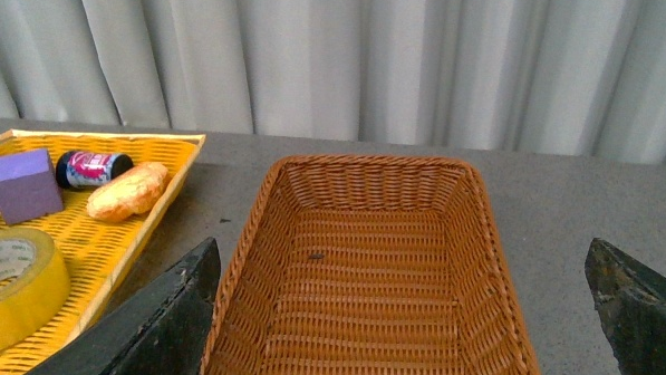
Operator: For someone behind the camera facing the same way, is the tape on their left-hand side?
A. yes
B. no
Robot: A.
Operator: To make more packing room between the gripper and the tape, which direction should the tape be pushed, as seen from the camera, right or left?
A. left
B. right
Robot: A.
